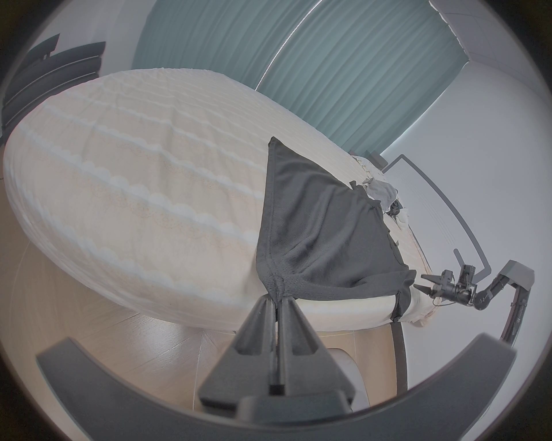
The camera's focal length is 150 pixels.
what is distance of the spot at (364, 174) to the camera 112.4 centimetres or so.
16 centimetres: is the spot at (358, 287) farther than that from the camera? Yes
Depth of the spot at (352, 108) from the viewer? The spot at (352, 108) sits about 131.5 centimetres away.
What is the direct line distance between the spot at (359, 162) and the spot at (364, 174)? My estimate is 37.0 centimetres.
